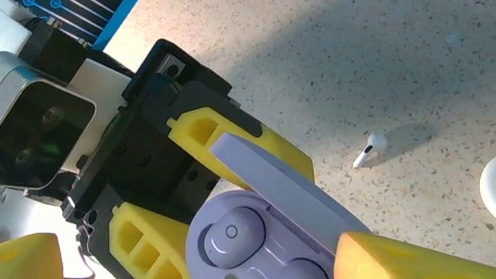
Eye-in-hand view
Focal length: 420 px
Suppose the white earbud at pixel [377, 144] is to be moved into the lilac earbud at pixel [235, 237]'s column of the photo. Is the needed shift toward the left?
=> Yes.
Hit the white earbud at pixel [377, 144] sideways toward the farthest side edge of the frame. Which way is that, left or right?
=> Left.
